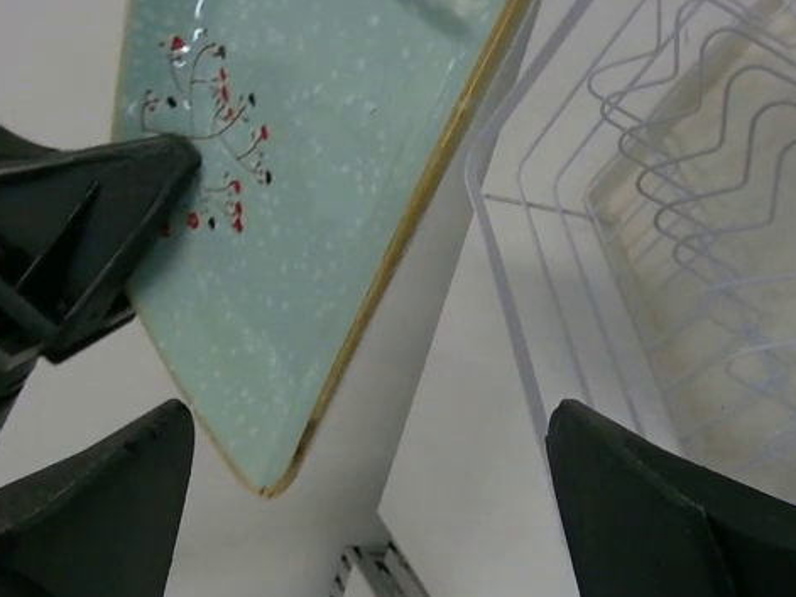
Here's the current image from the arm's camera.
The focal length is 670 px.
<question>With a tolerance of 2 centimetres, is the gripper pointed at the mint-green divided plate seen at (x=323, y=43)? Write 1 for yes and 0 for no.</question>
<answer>0</answer>
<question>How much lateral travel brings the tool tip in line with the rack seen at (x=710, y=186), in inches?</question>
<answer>It comes to 9 inches right.</answer>
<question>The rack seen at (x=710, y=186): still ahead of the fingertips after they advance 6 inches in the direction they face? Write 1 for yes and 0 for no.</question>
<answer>1</answer>
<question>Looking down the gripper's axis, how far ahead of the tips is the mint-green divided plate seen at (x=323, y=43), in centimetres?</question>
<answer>Roughly 8 centimetres.</answer>
